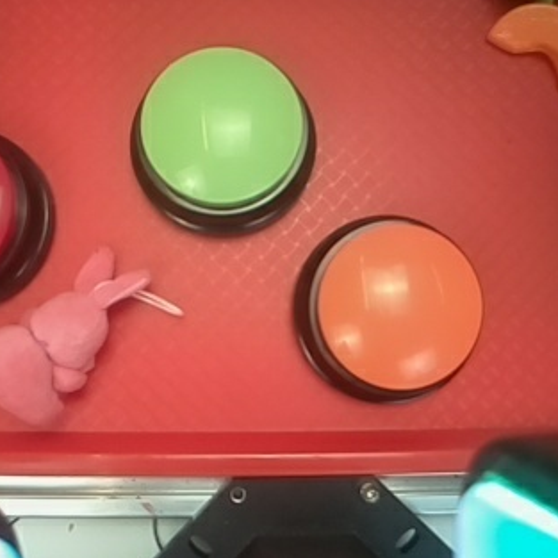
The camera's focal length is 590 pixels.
### Splitting the image with a vertical line between the orange slice at x=557, y=49 and the orange button at x=393, y=305, is the orange button at x=393, y=305 in the right or left part?
left

### Seen from the camera, is the motion right or left when the hand shifts sideways from where the orange slice at x=557, y=49 is to where the orange button at x=393, y=305 is?
left

### If the pink plush bunny at x=52, y=344 is towed to the left on screen, is it being pulled toward the green button at x=223, y=132?
no

### If the green button at x=223, y=132 and the pink plush bunny at x=52, y=344 exchange spots in this image, where does the pink plush bunny at x=52, y=344 sit relative to the green button at x=223, y=132, left or right?
right

